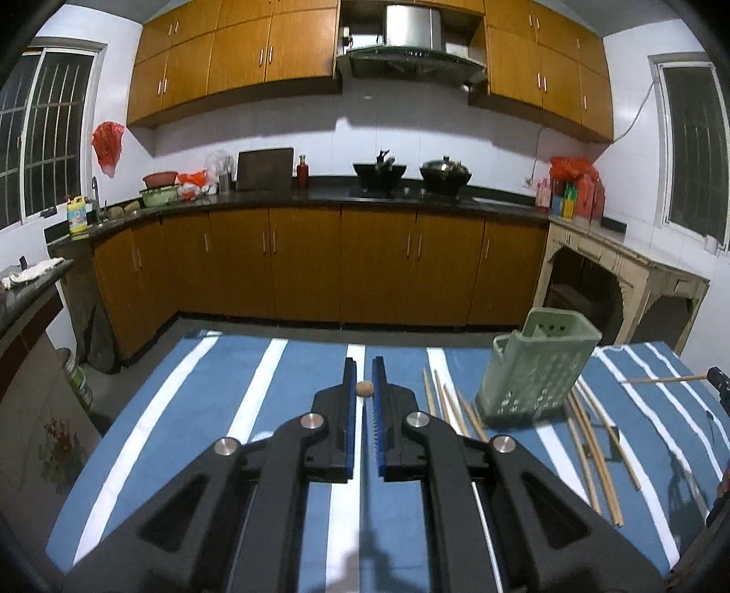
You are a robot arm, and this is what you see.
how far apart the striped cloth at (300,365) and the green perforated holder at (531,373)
0.32 m

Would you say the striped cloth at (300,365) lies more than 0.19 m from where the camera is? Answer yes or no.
yes

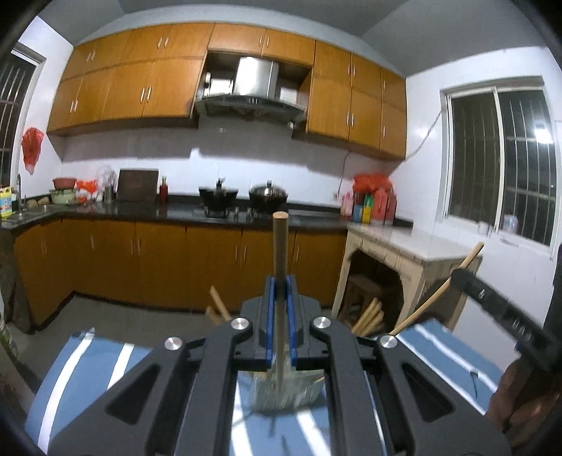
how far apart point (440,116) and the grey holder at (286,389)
2.19 m

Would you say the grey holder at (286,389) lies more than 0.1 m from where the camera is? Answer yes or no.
yes

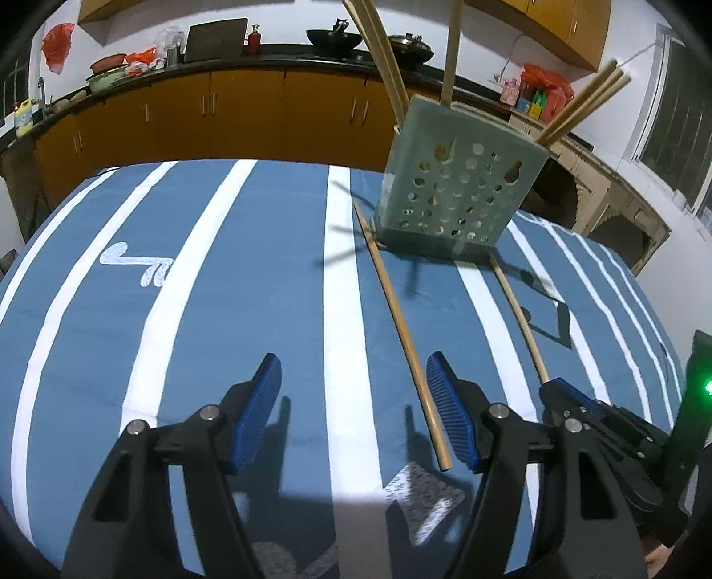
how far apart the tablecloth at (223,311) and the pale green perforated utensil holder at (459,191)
0.21 m

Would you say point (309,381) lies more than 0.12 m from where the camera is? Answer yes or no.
yes

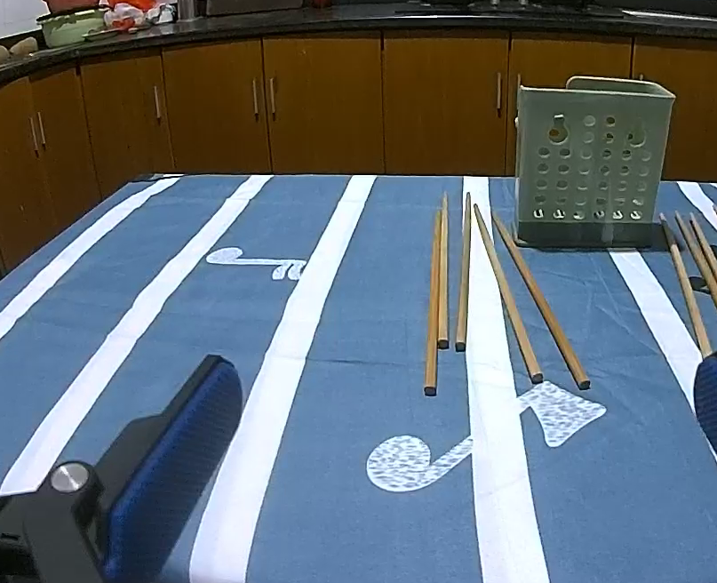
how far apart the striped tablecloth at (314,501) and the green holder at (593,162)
0.34 m

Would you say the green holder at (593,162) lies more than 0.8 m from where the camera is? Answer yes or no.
no

